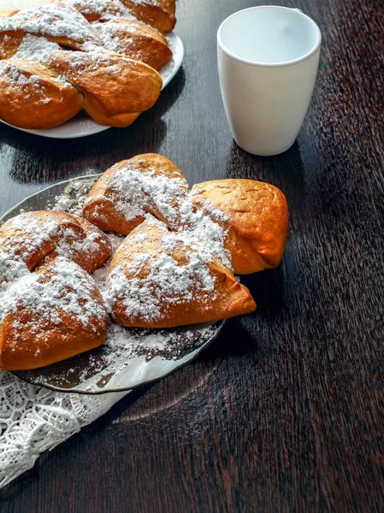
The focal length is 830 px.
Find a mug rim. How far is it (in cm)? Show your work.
Location: (270, 64)
Opposite edges: (217, 39), (321, 40)
Size in pixels = √((321 − 217)² + (40 − 39)²) = 104 px
Physical size ≈ 8.0 cm
Depth = focal length × physical size ÷ size in pixels = 830 × 8.0 ÷ 104 = 63.8 cm
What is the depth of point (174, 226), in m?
0.614
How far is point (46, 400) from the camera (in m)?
0.577
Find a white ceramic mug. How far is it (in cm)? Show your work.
Location: (267, 74)
Opposite edges: (262, 153), (272, 6)
Size in pixels = √((272 − 262)² + (153 − 6)²) = 147 px
Physical size ≈ 12.3 cm
Depth = focal length × physical size ÷ size in pixels = 830 × 12.3 ÷ 147 = 69.4 cm
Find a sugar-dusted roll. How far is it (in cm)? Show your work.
Location: (172, 280)
Opposite edges: (110, 265), (254, 303)
Size in pixels = √((254 − 110)² + (303 − 265)²) = 149 px
Physical size ≈ 10.3 cm
Depth = focal length × physical size ÷ size in pixels = 830 × 10.3 ÷ 149 = 57.4 cm
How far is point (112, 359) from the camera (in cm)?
56.5
